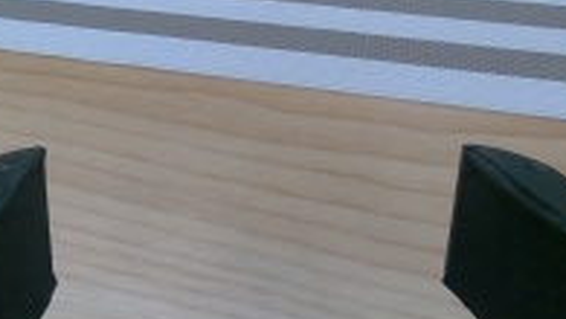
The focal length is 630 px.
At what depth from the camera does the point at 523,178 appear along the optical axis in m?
0.089

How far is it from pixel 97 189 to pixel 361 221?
0.074 metres

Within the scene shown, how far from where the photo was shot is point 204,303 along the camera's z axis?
158mm

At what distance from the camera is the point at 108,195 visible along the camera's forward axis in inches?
6.89

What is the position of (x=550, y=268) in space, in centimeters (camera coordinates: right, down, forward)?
(3.1, 1.3, 8.0)

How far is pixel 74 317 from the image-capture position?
15.5 centimetres

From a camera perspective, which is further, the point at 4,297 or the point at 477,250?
the point at 477,250

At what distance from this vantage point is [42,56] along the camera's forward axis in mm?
204

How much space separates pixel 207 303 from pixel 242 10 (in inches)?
4.16

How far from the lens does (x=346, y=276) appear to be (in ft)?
0.538

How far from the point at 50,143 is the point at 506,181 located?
0.454 feet

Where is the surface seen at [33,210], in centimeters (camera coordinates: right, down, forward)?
(-3.5, 0.7, 8.4)

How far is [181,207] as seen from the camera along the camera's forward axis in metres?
0.174

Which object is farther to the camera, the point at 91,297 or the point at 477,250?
the point at 91,297

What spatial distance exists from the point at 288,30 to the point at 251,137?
4.6cm

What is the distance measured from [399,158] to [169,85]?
7.3cm

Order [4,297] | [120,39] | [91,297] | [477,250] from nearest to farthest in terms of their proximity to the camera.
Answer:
1. [4,297]
2. [477,250]
3. [91,297]
4. [120,39]

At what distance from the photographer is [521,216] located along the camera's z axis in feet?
0.278

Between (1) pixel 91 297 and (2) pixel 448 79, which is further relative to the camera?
(2) pixel 448 79

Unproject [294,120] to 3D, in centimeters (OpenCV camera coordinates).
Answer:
(0.3, -1.2, 19.1)

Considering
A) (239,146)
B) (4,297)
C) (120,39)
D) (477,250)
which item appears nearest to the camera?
(4,297)

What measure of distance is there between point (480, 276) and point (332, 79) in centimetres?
11.4

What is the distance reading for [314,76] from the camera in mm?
201
